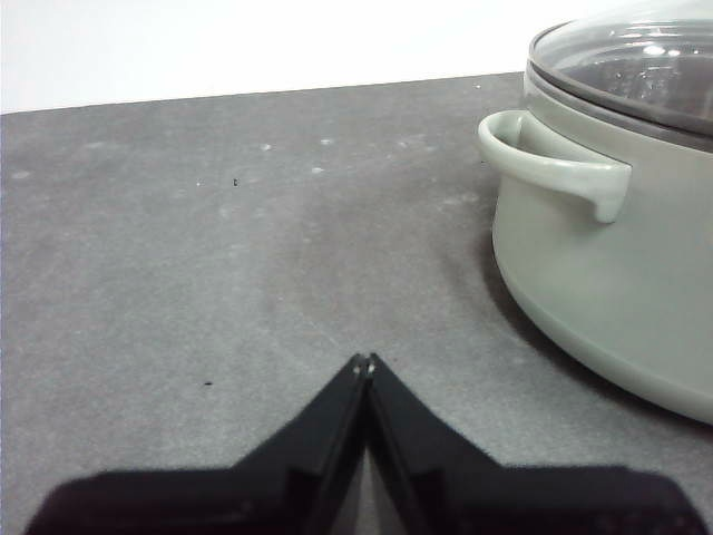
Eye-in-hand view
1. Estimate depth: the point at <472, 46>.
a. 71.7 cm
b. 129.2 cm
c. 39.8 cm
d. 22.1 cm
a
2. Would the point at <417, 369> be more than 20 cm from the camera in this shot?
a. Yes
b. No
a
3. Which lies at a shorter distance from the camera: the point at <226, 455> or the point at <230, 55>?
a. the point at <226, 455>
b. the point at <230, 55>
a
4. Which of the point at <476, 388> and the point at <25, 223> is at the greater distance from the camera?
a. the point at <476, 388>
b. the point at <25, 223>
b
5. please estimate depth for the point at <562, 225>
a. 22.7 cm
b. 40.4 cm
a
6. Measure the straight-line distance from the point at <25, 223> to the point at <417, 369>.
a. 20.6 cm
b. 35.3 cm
b
